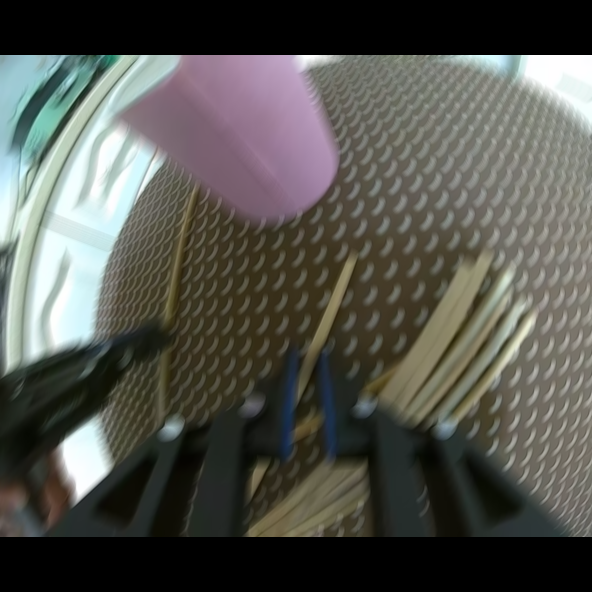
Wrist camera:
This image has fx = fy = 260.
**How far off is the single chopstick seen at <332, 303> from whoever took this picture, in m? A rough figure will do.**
The depth is 0.12 metres.

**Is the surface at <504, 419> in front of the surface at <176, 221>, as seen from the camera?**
yes

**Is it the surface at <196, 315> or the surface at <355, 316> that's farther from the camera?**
The surface at <196, 315> is deeper.

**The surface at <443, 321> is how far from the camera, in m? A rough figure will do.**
Looks like 0.10 metres.

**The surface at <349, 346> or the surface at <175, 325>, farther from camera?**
The surface at <175, 325> sits farther back.

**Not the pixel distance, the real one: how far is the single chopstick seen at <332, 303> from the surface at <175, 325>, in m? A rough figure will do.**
It's about 0.10 metres.

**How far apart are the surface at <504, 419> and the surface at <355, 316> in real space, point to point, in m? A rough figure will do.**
Just about 0.09 metres.

